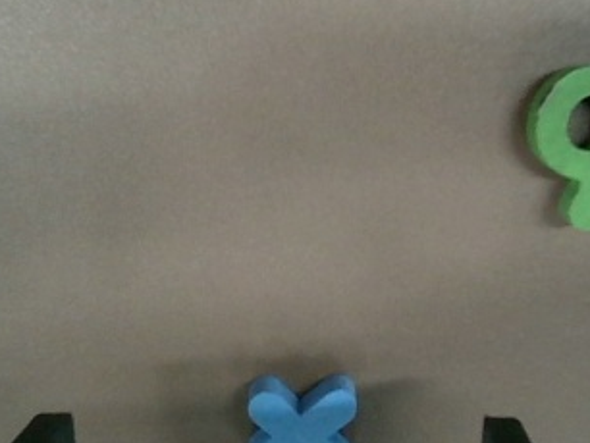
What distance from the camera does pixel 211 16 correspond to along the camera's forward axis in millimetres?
153

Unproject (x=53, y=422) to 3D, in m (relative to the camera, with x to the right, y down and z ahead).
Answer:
(-0.047, 0.039, 0.149)

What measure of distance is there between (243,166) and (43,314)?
2.24 inches

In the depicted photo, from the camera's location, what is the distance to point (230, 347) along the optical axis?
17.2cm

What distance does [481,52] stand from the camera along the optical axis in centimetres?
15.4

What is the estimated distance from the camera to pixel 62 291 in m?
0.17

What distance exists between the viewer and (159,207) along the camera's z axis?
164 millimetres

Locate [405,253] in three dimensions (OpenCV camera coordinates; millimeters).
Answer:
(25, 7, 165)

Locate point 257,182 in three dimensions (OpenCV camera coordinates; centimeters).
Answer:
(-0.8, -0.9, 16.2)

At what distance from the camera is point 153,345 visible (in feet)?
0.57

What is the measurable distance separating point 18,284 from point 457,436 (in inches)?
4.19

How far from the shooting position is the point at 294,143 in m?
0.16

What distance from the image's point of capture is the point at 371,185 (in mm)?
162

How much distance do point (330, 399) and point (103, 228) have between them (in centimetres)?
6.3

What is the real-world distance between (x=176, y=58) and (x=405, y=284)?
70 mm

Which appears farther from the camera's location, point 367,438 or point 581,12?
point 367,438

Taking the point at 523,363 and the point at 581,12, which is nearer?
the point at 581,12

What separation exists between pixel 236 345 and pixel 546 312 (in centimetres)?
7.1

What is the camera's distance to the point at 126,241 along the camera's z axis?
0.545 ft

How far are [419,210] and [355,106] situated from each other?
0.088ft
